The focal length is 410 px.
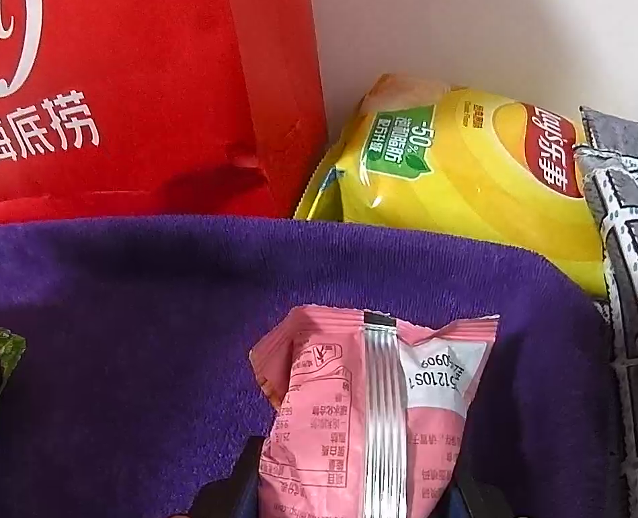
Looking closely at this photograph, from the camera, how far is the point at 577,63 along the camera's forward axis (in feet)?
0.625

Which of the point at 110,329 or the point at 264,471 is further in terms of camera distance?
the point at 110,329

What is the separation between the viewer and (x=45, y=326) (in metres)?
0.180

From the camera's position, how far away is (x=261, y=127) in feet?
0.479

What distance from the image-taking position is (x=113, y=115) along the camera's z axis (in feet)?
0.452

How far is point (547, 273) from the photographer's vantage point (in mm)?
133

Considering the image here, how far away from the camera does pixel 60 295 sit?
7.44 inches

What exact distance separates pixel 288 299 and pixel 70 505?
0.408 ft

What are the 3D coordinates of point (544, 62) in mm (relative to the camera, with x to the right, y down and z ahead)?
(125, -123, 197)

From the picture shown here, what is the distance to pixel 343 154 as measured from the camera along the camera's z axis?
0.173m

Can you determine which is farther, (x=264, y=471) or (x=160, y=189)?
(x=160, y=189)

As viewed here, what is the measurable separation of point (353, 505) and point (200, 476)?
0.248 ft

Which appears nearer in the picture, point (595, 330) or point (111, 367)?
point (595, 330)

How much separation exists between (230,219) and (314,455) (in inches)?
4.16

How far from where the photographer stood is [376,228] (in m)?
0.153

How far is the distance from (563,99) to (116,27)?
23.2 cm

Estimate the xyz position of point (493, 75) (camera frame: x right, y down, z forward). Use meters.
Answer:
(0.097, -0.113, 0.212)
